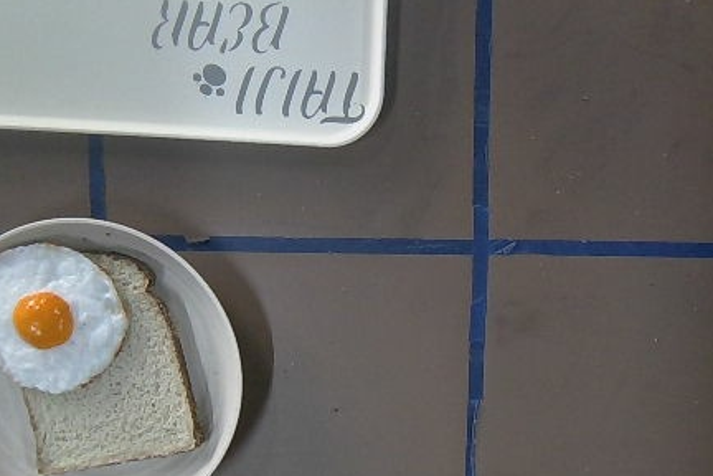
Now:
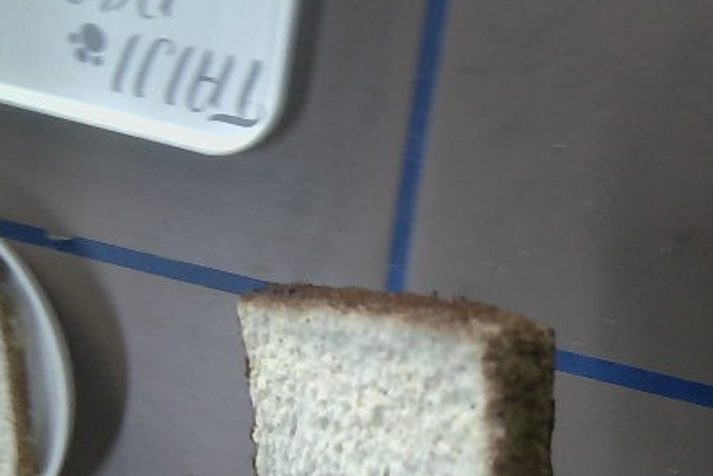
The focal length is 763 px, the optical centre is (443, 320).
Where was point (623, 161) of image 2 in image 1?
[626, 102]
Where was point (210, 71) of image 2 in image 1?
[317, 86]
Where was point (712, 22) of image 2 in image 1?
[666, 3]
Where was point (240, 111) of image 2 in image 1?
[346, 112]
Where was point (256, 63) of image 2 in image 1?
[354, 74]
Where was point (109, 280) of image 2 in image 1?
[247, 266]
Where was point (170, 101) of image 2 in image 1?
[286, 113]
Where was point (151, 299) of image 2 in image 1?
[286, 272]
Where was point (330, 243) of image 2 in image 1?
[428, 199]
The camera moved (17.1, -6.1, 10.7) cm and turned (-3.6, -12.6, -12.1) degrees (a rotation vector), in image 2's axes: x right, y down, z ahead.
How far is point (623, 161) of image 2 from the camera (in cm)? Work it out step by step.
Match in image 1: (626, 102)
Lens distortion: small
Without the rotation = (626, 102) rotated by (3.6, 12.6, 12.1) degrees = (875, 94)
Shift in x = 875 - 623 = 252 px
Pixels from centre = 875 - 443 = 432 px
Depth = (focal length * move right - pixels from centre * move ahead) / shift = (763 * 17.1 - 432 * 10.7) / 252 = (13047.3 - 4622.4) / 252 = 8424.9 / 252 = 33.4 cm
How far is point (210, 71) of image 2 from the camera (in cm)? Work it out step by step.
Match in image 1: (317, 86)
Lens distortion: small
Without the rotation = (317, 86) rotated by (3.6, 12.6, 12.1) degrees = (542, 30)
Shift in x = 542 - 210 = 332 px
Pixels from centre = 542 - 443 = 99 px
Depth = (focal length * move right - pixels from centre * move ahead) / shift = (763 * 17.1 - 99 * 10.7) / 332 = (13047.3 - 1059.3) / 332 = 11988 / 332 = 36.1 cm
